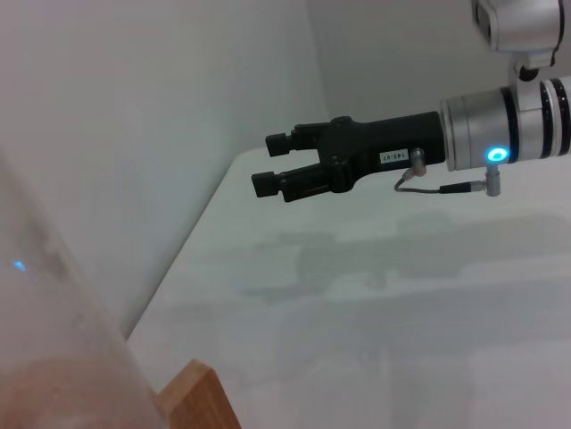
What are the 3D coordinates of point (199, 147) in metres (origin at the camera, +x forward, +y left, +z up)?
(0.683, 0.101, 0.088)

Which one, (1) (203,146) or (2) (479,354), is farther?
(1) (203,146)

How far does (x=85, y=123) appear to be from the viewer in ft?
1.605

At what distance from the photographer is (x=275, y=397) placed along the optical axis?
412mm

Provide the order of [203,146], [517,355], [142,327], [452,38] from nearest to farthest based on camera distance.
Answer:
[517,355] → [142,327] → [203,146] → [452,38]

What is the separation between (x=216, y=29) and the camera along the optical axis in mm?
731

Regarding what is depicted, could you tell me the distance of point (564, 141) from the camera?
0.370 meters

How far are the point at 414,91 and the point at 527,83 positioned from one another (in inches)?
30.48

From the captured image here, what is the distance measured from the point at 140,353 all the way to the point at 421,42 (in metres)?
0.829

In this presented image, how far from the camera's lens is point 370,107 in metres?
1.159

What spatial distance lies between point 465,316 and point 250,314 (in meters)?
0.184

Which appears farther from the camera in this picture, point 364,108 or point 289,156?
point 364,108

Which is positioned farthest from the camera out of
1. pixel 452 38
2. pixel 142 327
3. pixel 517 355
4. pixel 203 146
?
pixel 452 38

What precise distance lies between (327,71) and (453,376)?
0.856 m

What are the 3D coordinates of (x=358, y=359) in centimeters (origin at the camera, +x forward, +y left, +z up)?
(42.1, -6.0, -11.0)

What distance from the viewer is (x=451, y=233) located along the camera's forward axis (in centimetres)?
51.7

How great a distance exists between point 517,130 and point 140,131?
0.364m

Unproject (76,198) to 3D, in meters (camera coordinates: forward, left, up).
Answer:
(0.476, 0.177, 0.016)

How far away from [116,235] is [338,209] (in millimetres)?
234

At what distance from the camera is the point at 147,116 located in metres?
0.580

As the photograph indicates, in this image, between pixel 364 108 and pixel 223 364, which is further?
pixel 364 108

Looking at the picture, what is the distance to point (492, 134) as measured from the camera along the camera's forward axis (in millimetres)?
377

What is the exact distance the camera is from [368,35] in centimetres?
107.0
